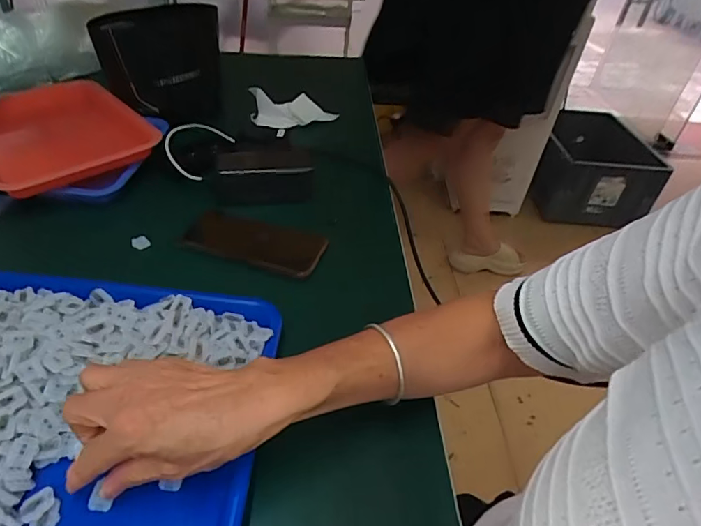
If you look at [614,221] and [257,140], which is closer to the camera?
[257,140]

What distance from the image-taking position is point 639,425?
0.225 meters

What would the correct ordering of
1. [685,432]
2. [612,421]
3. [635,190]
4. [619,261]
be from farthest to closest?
1. [635,190]
2. [619,261]
3. [612,421]
4. [685,432]

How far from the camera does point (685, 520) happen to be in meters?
0.193

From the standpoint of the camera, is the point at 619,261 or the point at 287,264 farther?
the point at 287,264

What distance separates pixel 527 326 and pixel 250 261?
30.5 centimetres

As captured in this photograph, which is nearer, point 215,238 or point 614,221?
point 215,238

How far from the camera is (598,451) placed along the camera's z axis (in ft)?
0.781

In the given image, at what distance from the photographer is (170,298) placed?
0.424m

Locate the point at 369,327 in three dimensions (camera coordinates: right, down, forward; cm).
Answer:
(1.4, 5.1, 36.7)

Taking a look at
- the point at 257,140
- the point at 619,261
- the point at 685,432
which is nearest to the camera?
the point at 685,432

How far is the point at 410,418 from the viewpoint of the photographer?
371mm

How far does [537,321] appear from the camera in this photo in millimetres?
329

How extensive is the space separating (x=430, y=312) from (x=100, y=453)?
0.250 m

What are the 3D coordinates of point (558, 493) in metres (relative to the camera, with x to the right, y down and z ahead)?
(0.103, 0.116, 0.243)

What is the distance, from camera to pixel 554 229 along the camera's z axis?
6.224 ft

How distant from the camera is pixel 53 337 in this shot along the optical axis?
0.360 m

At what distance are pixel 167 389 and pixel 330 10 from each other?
1.895 metres

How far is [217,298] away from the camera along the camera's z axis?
43.9 centimetres

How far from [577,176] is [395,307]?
143.7 centimetres

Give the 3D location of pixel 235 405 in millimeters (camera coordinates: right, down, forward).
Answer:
(-74, 91, 289)

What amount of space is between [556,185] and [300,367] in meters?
1.733

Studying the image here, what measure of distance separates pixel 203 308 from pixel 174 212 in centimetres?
20.5
